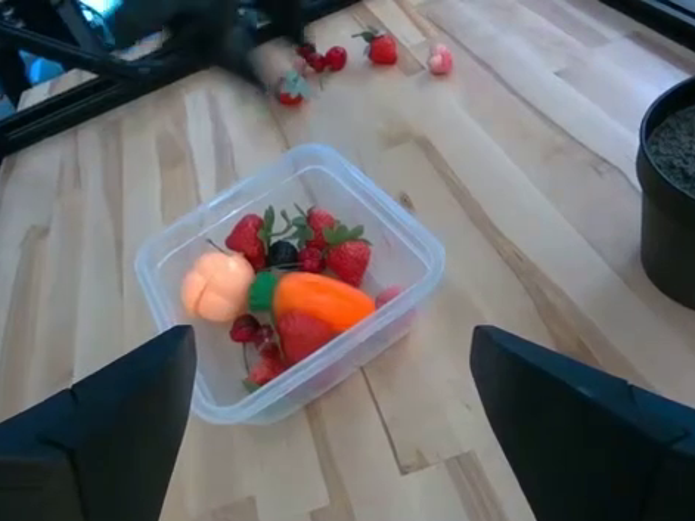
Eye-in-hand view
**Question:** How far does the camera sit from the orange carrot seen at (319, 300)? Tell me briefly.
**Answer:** Approximately 31.8 cm.

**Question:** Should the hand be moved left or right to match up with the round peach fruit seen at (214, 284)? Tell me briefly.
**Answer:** The round peach fruit seen at (214, 284)? left.

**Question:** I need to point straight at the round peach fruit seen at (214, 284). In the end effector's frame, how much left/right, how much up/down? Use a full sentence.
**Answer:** Move the gripper 7.4 cm to the left and 7.7 cm down.

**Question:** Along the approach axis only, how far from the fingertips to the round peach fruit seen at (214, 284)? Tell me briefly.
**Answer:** 22.0 cm ahead.

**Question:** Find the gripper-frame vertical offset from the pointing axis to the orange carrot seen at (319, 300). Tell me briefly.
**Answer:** Move 7.7 cm down.

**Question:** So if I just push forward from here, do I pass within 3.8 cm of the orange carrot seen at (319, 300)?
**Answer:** no

